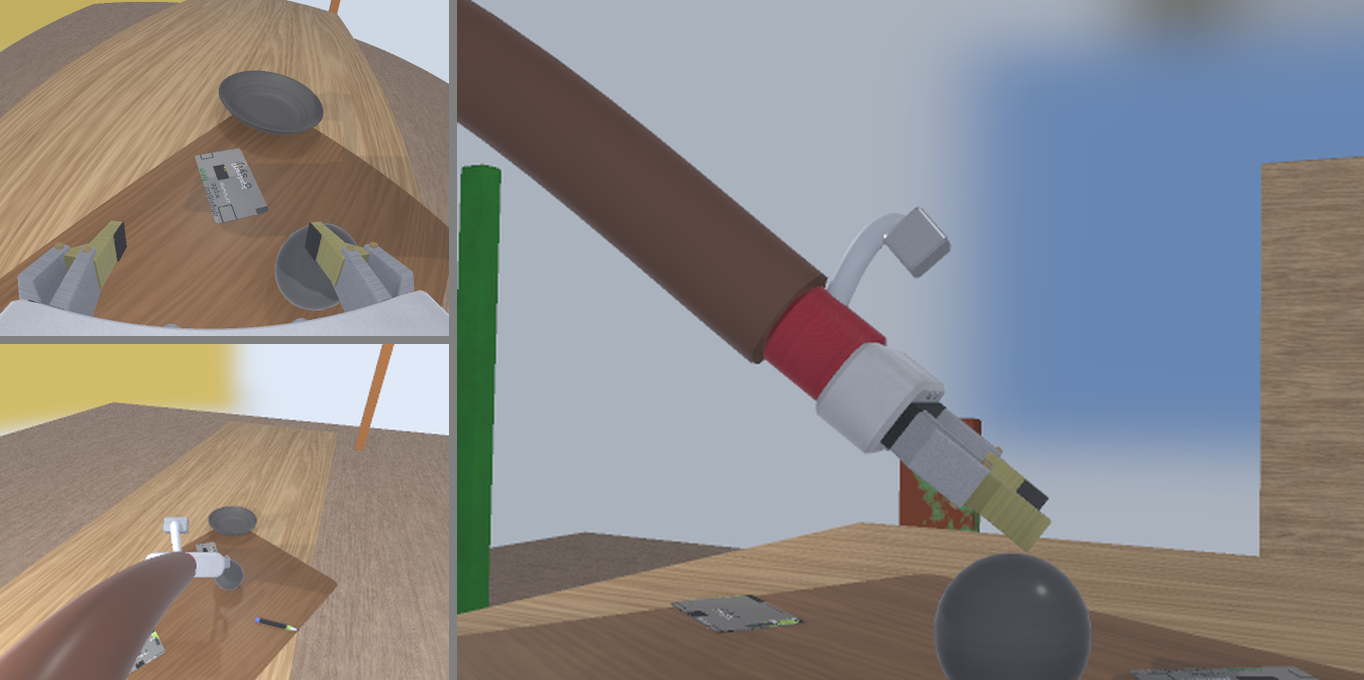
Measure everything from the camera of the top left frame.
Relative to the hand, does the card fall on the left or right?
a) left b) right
b
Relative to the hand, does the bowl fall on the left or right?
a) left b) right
b
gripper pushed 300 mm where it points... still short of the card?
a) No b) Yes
a
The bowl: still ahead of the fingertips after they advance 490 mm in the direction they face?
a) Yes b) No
b
